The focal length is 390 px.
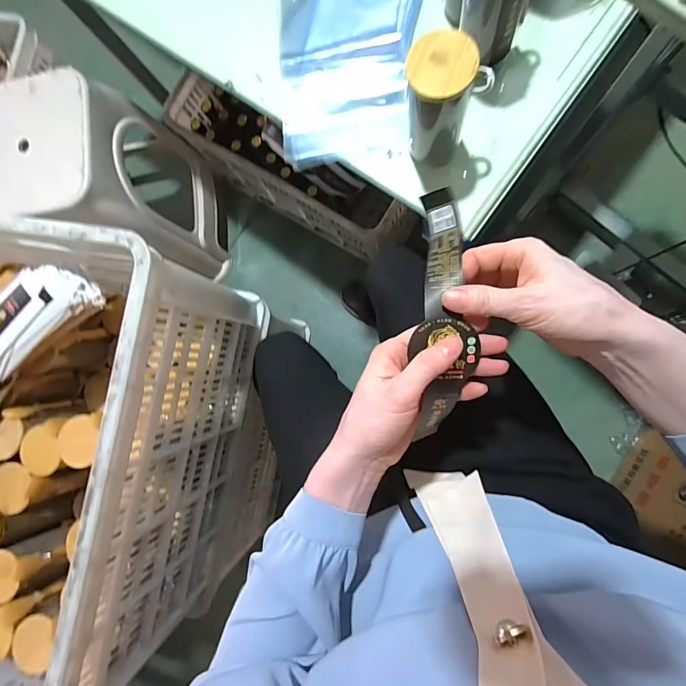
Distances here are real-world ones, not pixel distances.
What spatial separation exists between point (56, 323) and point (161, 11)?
46.2 centimetres

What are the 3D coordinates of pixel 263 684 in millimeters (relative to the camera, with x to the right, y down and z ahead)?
(-57, 247, 295)

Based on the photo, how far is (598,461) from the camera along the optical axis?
98.7 cm

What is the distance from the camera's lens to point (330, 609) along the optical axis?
1.127 feet

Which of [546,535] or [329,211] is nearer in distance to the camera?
[546,535]

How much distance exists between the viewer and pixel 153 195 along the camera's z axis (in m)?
1.205

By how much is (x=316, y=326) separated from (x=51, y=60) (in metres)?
0.938

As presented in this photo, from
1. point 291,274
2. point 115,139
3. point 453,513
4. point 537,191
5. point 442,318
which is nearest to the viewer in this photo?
point 442,318

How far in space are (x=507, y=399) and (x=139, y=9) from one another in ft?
2.465

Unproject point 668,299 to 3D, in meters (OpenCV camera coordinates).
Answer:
(0.795, -0.107, 0.941)

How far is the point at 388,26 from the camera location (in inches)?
19.03

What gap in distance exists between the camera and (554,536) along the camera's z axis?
341 millimetres

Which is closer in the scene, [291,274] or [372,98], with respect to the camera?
[372,98]

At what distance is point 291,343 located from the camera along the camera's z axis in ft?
2.239

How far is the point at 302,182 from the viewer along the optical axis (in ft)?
2.920

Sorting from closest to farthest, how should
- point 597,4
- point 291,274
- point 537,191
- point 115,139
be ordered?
point 597,4 → point 537,191 → point 115,139 → point 291,274

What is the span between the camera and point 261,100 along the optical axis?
526 mm

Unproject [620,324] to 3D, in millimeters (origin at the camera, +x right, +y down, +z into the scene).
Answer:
(191, -13, 266)

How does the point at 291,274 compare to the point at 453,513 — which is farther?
the point at 291,274

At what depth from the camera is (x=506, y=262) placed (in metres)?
0.303

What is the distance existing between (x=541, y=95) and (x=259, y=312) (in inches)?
21.84

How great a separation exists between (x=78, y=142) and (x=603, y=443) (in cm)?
132.3

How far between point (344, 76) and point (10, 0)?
207.1 cm
